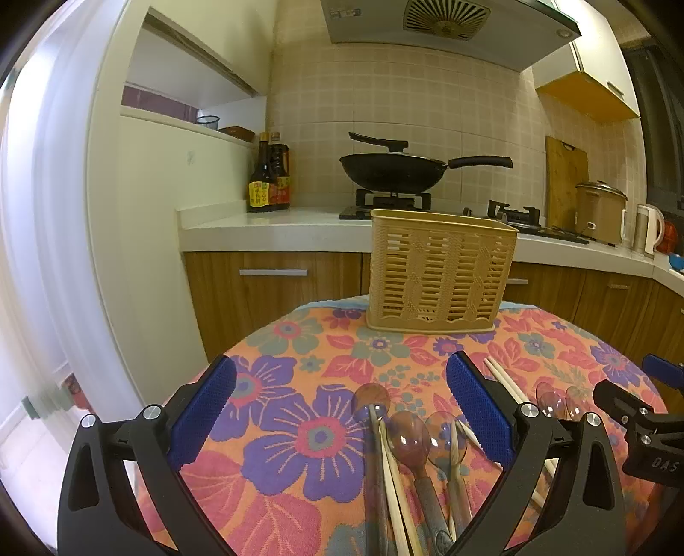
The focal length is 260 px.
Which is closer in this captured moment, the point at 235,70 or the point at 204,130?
the point at 204,130

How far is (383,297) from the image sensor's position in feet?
1.05

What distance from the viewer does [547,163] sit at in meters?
0.85

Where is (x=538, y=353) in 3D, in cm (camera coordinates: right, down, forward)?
(25.7, 9.1, 26.5)

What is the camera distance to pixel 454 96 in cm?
82.5

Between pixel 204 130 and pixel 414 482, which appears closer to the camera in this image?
pixel 414 482

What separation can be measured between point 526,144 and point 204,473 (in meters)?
1.41

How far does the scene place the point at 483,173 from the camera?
3.047ft

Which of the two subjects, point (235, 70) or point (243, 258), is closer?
point (243, 258)

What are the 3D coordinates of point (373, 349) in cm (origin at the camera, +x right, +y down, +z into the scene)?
(3.7, 7.6, 29.5)

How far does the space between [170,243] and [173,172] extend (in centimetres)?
15.5

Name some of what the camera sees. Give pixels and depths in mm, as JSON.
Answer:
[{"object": "beige slatted utensil basket", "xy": [440, 274], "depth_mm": 297}, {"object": "black wok", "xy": [393, 171], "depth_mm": 618}, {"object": "kitchen counter", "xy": [265, 227], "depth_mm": 475}]

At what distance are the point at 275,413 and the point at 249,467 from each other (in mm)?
58

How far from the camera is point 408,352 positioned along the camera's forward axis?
28.9cm

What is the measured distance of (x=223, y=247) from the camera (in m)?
0.50

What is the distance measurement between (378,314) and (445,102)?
40.10 inches

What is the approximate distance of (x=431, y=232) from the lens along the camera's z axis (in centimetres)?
27.7

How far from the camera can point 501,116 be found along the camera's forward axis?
82.3 cm
